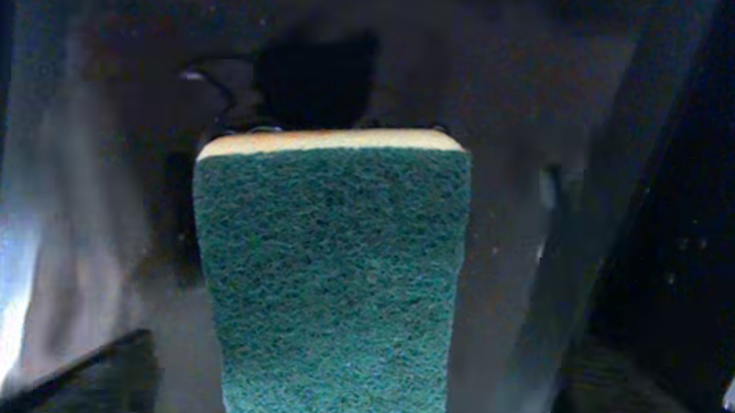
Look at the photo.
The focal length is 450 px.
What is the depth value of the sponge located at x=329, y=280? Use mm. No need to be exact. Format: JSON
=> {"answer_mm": 87}
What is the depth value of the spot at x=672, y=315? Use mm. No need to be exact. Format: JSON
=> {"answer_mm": 120}
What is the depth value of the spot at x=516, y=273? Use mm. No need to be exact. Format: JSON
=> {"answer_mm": 136}
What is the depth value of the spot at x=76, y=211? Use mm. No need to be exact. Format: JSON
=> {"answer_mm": 114}
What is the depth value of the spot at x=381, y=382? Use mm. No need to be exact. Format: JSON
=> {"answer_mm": 96}
